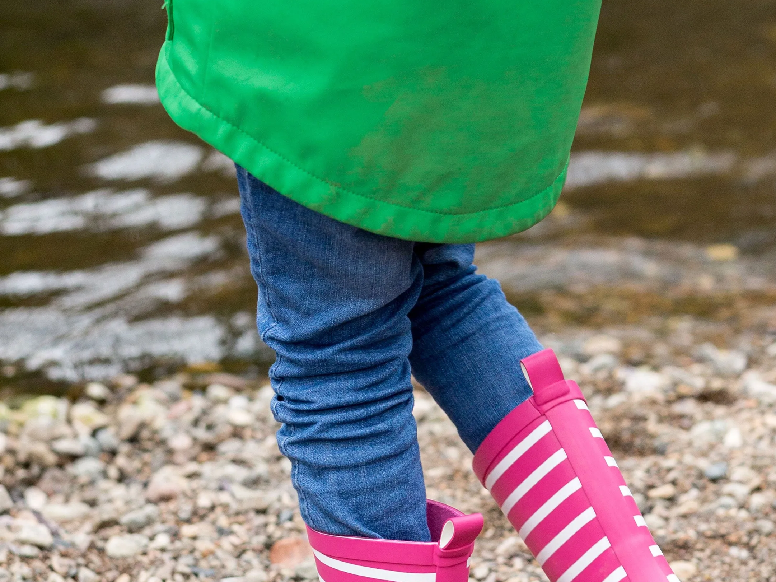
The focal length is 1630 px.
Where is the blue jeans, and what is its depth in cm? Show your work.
Location: (372, 358)
Edge pixels: (245, 171), (427, 538)
Size in the image = √((427 − 245)² + (538 − 171)²) = 410 px
Physical size ≈ 21.7 cm
Distance from the camera = focal length × physical size ÷ size in the image = 1630 × 21.7 ÷ 410 = 86.3 cm
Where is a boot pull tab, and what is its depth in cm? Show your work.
Location: (544, 376)
Edge pixels: (535, 353), (553, 399)
Size in the image = √((553 − 535)² + (399 − 353)²) = 49 px
Physical size ≈ 2.8 cm
Distance from the camera = focal length × physical size ÷ size in the image = 1630 × 2.8 ÷ 49 = 93.1 cm
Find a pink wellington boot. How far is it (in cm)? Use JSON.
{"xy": [598, 569], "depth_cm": 90.8}
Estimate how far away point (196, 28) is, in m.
0.796
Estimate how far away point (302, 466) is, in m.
0.875
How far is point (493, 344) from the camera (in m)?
0.935
